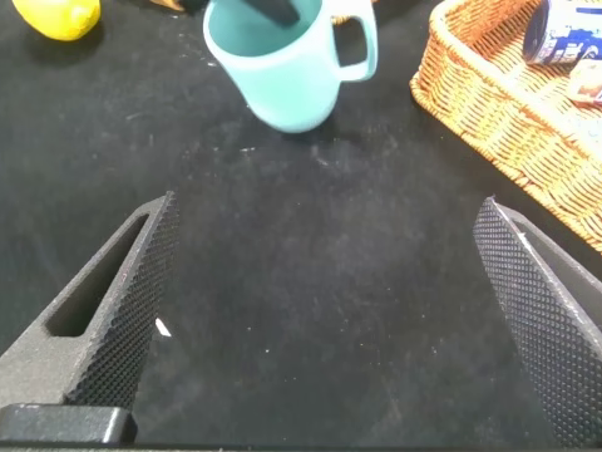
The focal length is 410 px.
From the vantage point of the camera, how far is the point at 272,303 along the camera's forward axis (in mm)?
279

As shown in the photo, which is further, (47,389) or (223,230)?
(223,230)

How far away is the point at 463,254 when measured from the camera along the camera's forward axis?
291 millimetres

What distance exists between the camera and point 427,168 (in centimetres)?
32.2

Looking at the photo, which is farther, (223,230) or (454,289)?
(223,230)

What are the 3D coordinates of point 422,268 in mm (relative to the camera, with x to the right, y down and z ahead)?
(85, 30, 287)

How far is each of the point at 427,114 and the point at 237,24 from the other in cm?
17.2

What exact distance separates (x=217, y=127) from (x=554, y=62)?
0.285 meters

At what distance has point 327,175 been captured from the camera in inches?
12.62

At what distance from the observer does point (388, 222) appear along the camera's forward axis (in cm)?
30.2

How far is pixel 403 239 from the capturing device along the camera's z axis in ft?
0.973

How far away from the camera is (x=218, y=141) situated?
1.101 ft

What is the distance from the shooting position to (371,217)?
30.4 centimetres

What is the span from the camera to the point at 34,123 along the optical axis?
34.5 cm

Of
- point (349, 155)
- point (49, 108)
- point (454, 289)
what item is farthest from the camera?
point (49, 108)

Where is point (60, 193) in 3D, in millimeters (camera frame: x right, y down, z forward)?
(-188, -25, 315)

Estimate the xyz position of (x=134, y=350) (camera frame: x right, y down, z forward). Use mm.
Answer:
(-38, 29, 93)

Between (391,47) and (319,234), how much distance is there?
0.201 meters

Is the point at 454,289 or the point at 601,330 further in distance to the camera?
the point at 454,289

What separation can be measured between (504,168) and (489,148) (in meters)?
0.019

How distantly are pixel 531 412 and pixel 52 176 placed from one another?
381 millimetres

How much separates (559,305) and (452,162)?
261 millimetres

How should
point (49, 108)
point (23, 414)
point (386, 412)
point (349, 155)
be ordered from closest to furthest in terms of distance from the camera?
1. point (23, 414)
2. point (386, 412)
3. point (349, 155)
4. point (49, 108)
